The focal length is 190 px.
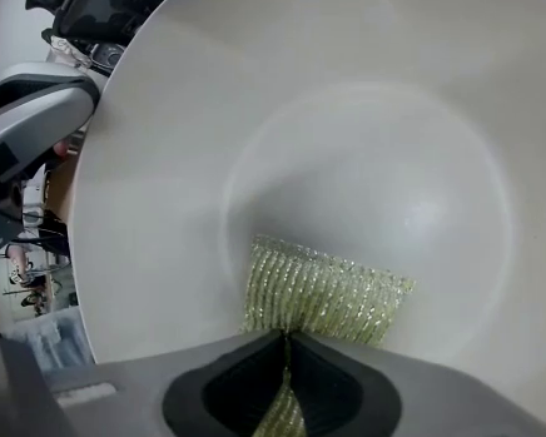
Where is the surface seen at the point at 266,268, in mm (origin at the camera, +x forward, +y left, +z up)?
(120, 5, -32)

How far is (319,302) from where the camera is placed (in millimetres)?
113

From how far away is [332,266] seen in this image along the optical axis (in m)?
0.12

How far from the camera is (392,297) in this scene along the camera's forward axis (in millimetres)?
107

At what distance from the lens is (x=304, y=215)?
0.12 metres

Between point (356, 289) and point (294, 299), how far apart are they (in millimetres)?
41

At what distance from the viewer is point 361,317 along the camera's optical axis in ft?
0.35

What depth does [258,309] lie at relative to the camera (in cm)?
11.6

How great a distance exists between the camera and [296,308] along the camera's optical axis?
0.11 meters

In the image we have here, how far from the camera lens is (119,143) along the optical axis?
122 mm

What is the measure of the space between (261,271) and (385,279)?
0.275ft

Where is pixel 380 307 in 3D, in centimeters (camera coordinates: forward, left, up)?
(10.7, -7.1, -5.8)

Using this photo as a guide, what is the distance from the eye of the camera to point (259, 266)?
121 millimetres

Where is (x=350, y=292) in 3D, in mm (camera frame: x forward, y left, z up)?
(111, -50, -47)

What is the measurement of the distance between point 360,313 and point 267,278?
6.6 centimetres
